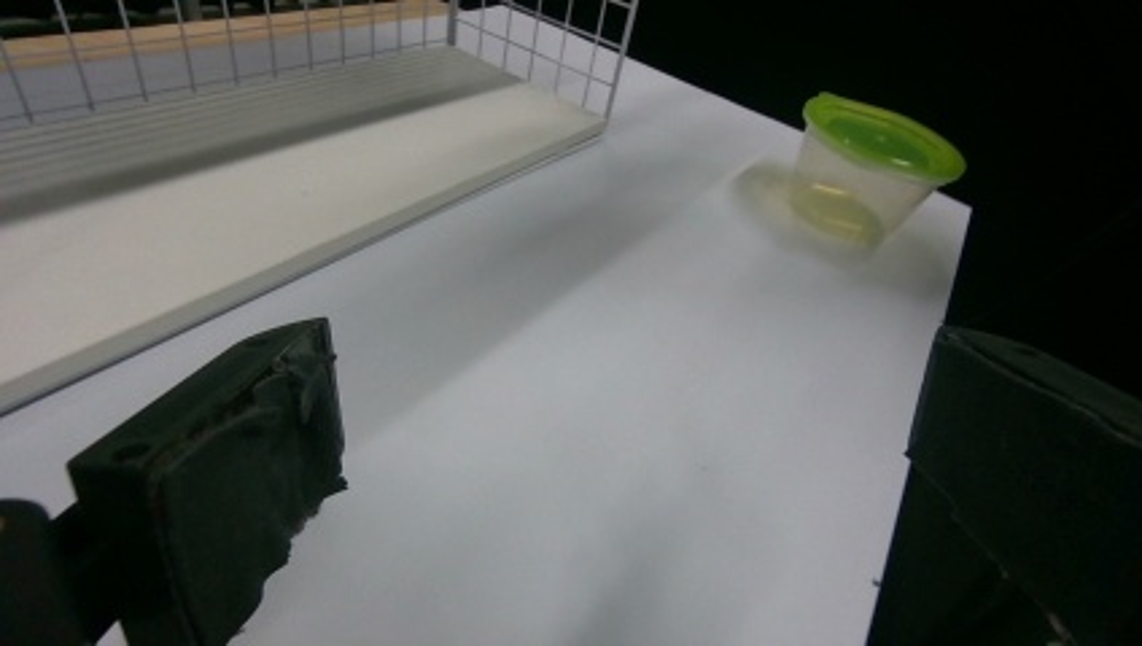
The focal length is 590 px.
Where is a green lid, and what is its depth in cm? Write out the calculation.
Position in the image: (874, 135)
Edge pixels: (805, 116), (963, 162)
Span in pixels = √((963 − 805)² + (162 − 116)²) = 165 px
Physical span ≈ 10.3 cm
Depth = focal length × physical span ÷ span in pixels = 590 × 10.3 ÷ 165 = 36.8 cm
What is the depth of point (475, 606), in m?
0.169
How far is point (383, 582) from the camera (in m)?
0.168
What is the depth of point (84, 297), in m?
0.205
